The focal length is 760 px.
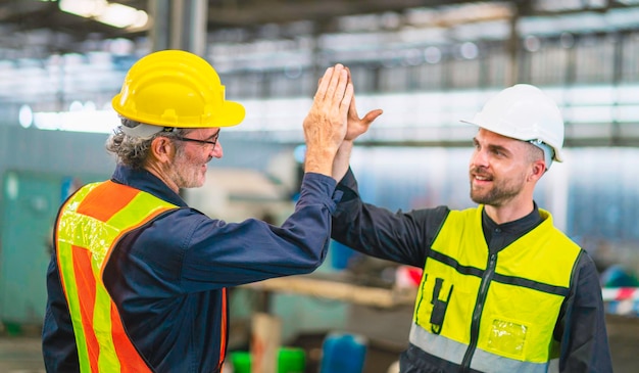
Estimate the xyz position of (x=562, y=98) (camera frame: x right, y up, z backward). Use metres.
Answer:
(4.52, 1.63, -14.15)

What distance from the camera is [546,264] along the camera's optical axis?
231cm

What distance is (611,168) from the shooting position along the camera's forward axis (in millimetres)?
13875

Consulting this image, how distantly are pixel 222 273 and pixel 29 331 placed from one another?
10.8ft

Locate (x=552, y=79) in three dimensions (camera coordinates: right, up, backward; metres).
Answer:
(4.42, 2.03, -14.46)

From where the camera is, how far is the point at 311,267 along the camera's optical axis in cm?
184

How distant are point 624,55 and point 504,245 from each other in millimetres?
12493

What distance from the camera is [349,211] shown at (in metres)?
2.49

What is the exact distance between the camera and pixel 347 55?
52.2ft

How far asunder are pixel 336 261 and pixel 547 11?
6443 millimetres

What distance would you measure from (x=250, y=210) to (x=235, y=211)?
238 mm

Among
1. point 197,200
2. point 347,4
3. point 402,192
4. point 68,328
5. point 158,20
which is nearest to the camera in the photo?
point 68,328

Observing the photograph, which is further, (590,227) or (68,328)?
(590,227)

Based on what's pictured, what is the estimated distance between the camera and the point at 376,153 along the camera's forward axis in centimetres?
1717

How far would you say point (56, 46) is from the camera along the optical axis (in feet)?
15.6

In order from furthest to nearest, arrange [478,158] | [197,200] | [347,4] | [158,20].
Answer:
[347,4] > [197,200] > [158,20] > [478,158]

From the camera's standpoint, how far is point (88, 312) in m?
1.88

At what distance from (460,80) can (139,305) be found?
14516 millimetres

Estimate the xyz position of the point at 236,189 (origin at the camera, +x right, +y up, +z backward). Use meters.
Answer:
(-0.84, -0.03, -7.67)

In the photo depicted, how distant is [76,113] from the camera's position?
4.54 m

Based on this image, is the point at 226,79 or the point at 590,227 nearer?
the point at 590,227

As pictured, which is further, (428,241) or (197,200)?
(197,200)

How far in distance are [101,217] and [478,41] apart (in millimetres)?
14035
